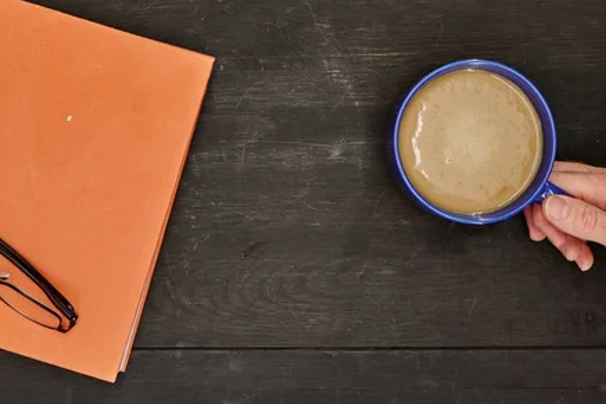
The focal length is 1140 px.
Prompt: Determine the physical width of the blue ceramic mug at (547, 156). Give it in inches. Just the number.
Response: 4.2

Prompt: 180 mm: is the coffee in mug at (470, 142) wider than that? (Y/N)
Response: N.

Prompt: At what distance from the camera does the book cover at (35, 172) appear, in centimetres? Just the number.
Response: 77.3

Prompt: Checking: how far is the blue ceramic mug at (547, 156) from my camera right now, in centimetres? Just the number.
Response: 73.7

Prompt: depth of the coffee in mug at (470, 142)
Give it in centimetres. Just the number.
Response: 74.6

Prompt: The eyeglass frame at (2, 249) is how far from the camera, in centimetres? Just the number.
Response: 77.0

